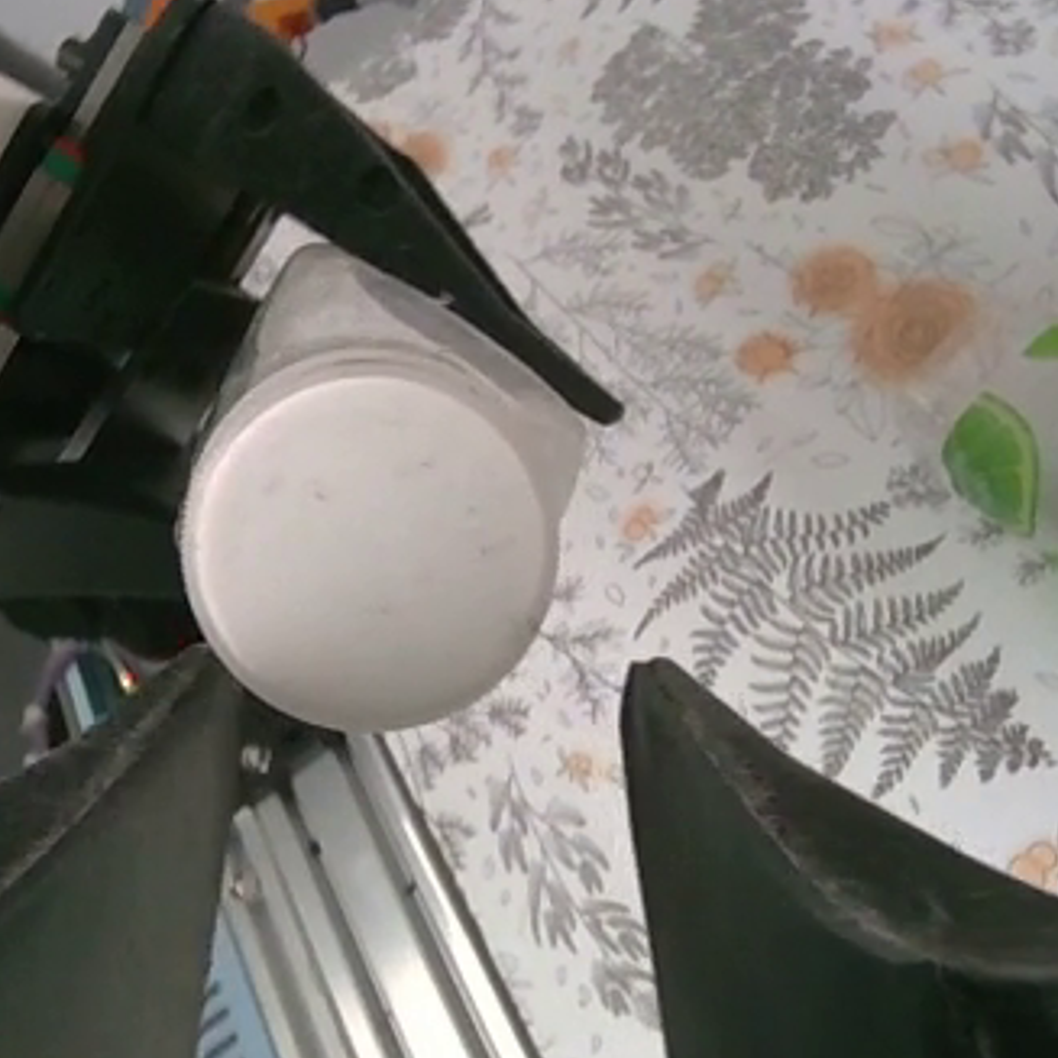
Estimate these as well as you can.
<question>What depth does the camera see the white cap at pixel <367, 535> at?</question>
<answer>The depth is 13 cm.</answer>
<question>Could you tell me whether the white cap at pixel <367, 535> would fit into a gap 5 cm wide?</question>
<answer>yep</answer>
